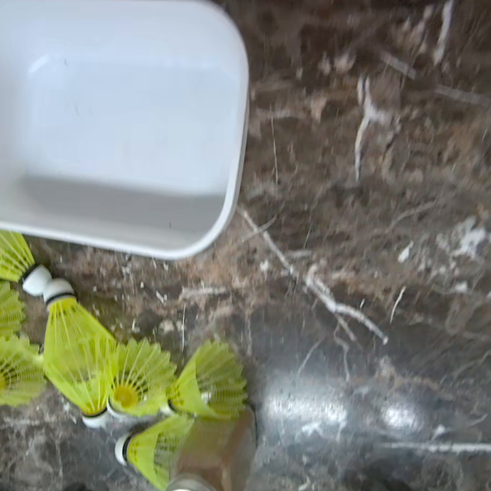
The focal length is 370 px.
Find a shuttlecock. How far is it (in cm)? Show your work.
Location: (210, 388)
Edge pixels: (180, 373), (245, 386)
Size in pixels = sqrt((245 - 180)**2 + (386 - 373)**2) = 66 px
Actual size ~ 5.9 cm
Distance from the camera = focal length * actual size / size in pixels = 370 * 5.9 / 66 = 33.1 cm
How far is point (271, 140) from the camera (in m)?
0.305
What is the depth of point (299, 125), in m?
0.299
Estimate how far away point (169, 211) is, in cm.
33.1
